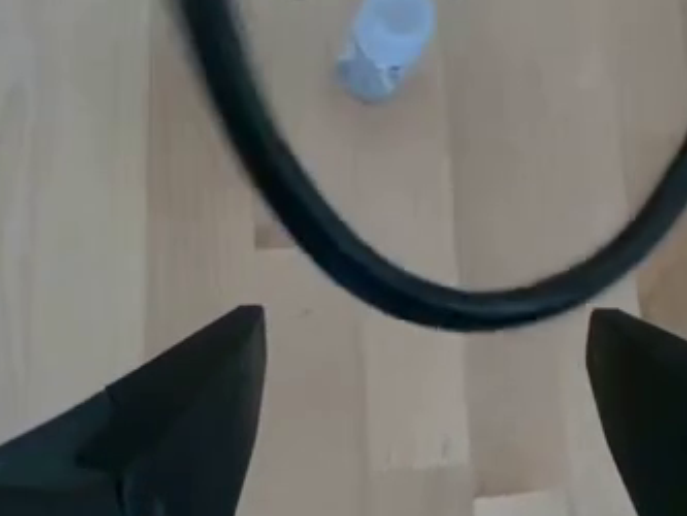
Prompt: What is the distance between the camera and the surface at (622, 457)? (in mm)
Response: 102 millimeters

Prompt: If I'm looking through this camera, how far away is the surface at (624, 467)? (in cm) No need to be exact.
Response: 10 centimeters

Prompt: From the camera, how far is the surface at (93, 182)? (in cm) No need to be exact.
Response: 30 centimeters

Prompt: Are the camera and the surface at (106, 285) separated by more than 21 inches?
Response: Nope

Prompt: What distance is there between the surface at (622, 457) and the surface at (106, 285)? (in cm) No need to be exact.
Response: 24 centimeters

